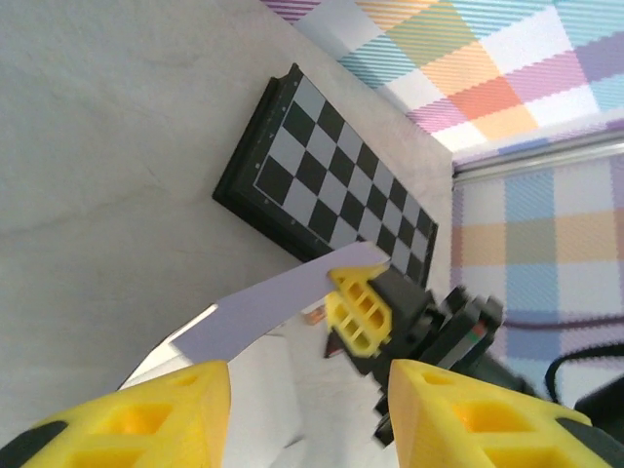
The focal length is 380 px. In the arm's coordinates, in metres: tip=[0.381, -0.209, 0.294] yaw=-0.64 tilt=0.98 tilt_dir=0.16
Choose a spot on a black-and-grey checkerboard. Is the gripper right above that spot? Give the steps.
Black-and-grey checkerboard: pixel (306, 175)
Spot straight below the gripper: (40, 333)
Error right in the image ≈ 0.225 m
Error up in the image ≈ 0.163 m
Image right, in the arm's axes = (cos(yaw), sin(yaw)) = (cos(-0.64), sin(-0.64)) = (0.802, -0.597)
Image up, in the arm's axes = (-sin(yaw), cos(yaw)) = (0.597, 0.802)
Move = error right × image right + error up × image up = 0.225 × (0.802, -0.597) + 0.163 × (0.597, 0.802) = (0.278, -0.004) m
Target = tip + move = (0.381, -0.209) + (0.278, -0.004) = (0.659, -0.213) m
Distance to move = √(0.278² + (-0.004)²) = 0.278 m
Lined up (within 0.02 m)? 0.278 ≥ 0.02, so no
